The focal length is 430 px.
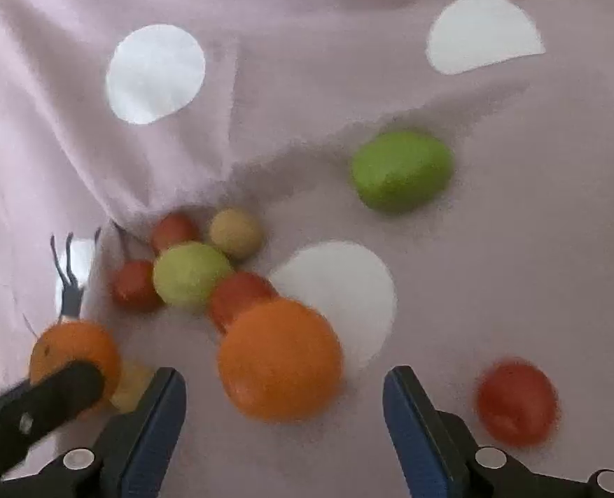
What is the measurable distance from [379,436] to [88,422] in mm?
139

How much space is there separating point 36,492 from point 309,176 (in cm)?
18.1

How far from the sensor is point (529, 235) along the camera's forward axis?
0.153 m

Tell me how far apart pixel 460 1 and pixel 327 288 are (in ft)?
0.581

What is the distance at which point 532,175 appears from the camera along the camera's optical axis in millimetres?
160

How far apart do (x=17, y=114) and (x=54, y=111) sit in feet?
0.192

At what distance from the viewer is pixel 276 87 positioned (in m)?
0.223

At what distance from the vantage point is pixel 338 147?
0.201m

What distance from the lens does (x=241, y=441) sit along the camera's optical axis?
0.542 feet

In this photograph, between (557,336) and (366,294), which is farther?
(366,294)

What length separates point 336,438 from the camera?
0.494 ft

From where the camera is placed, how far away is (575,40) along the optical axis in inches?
7.35

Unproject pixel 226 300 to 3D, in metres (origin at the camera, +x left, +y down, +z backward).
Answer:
(0.034, 0.022, -0.180)

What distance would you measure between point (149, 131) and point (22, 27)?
0.140 m

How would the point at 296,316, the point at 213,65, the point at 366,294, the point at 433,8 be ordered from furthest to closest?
the point at 213,65
the point at 433,8
the point at 366,294
the point at 296,316

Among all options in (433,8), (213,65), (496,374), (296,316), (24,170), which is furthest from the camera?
(24,170)

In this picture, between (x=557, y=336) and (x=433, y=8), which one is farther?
(x=433, y=8)

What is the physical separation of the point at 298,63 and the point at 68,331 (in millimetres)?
182

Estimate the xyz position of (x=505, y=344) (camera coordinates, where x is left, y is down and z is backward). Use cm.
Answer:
(-7.1, 3.3, -14.0)

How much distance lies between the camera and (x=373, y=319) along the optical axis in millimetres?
171

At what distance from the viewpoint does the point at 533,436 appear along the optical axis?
11.0 cm

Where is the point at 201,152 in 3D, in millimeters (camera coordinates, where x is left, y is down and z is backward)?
(56, -52, -222)

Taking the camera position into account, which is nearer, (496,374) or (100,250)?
(496,374)
